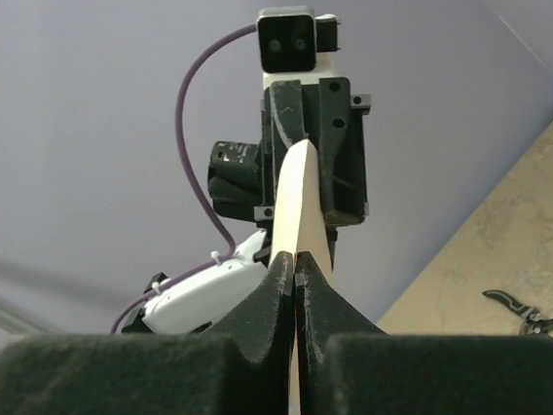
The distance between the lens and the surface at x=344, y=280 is 90.2 cm.
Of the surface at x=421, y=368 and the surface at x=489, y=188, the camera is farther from the surface at x=489, y=188.
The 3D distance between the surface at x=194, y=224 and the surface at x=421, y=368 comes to 83.8 cm.
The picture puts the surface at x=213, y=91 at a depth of 78.5 cm.
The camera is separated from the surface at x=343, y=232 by 87.2 cm.
